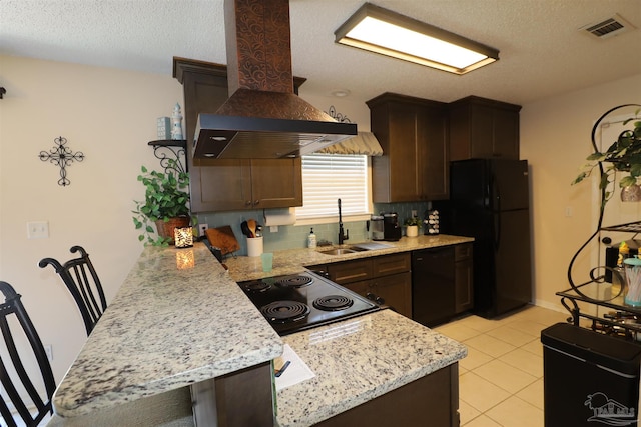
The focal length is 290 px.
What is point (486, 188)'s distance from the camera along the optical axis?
324 cm

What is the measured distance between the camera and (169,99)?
254 cm

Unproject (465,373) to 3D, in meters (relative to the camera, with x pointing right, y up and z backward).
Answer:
(1.18, -1.31, -2.40)

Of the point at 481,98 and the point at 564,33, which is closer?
the point at 564,33

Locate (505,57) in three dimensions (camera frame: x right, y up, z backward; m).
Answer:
(1.50, 1.26, -2.38)

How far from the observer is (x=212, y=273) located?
1.31 m

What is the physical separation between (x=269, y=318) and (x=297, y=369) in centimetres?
42

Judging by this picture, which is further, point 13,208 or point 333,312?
point 13,208

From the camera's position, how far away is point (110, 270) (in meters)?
2.38

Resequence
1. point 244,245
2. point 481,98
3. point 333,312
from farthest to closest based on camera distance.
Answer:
point 481,98, point 244,245, point 333,312

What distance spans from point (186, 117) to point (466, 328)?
11.2ft

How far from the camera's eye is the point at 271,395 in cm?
65

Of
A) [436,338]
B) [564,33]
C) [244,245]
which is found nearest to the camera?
[436,338]

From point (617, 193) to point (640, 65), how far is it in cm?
124

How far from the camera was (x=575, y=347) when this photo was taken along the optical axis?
4.95 ft

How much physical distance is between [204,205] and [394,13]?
1.87 m

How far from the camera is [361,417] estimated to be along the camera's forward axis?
0.83 m

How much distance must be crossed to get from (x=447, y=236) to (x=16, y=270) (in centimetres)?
401

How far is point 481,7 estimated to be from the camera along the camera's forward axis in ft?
5.65

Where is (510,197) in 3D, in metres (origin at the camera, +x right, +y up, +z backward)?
(2.18, 0.18, -3.38)

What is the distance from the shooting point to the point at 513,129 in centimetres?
378

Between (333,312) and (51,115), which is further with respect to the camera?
(51,115)

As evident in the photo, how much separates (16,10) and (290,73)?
4.98 ft
